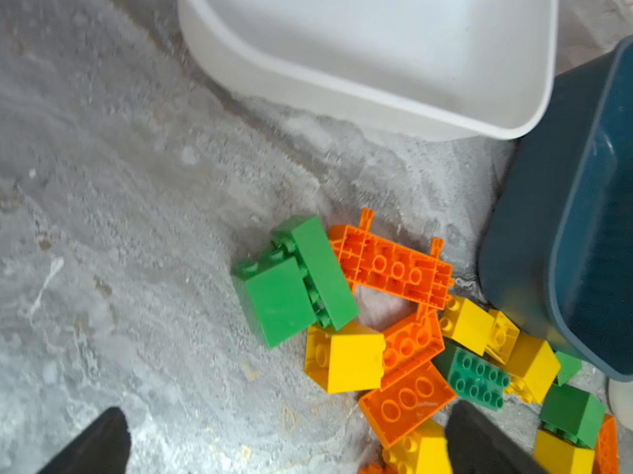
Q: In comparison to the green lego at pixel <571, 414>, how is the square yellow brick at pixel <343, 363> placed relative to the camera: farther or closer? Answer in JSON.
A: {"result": "closer"}
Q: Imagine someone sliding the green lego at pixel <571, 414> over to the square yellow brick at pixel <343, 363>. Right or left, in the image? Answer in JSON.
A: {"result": "left"}
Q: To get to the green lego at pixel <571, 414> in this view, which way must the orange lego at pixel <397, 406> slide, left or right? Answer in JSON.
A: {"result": "right"}
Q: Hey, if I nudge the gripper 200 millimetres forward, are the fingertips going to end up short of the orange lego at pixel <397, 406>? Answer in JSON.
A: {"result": false}
